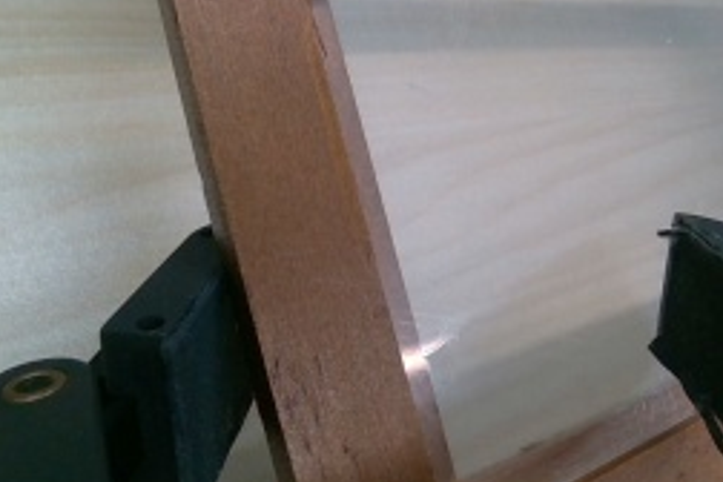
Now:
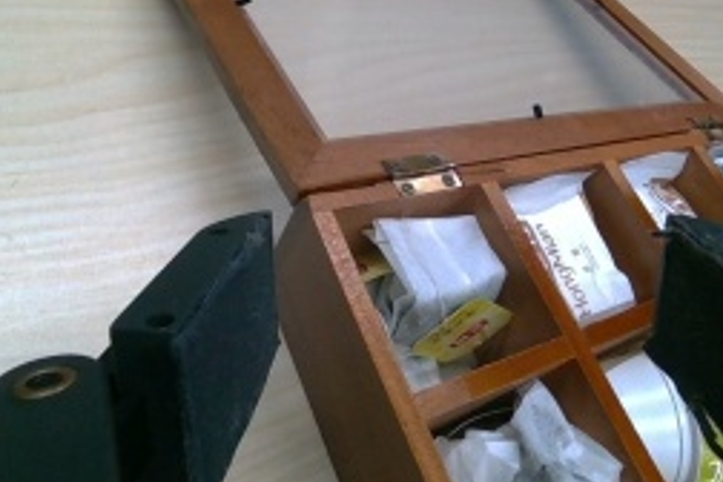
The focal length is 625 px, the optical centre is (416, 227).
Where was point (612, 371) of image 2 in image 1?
out of view
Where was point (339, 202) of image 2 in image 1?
out of view
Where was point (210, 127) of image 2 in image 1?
hidden
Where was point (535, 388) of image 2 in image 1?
out of view
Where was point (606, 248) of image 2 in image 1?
out of view
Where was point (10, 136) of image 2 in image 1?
out of view
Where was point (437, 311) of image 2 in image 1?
out of view
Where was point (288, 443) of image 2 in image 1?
out of view
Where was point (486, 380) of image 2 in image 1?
out of view
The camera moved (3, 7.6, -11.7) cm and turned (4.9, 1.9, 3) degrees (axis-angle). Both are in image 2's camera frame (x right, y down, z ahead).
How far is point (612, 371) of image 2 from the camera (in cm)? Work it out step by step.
In image 1: out of view, so can't triangulate
Estimated depth ≈ 20.4 cm
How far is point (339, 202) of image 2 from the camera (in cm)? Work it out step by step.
In image 1: out of view, so can't triangulate
Estimated depth ≈ 17.9 cm
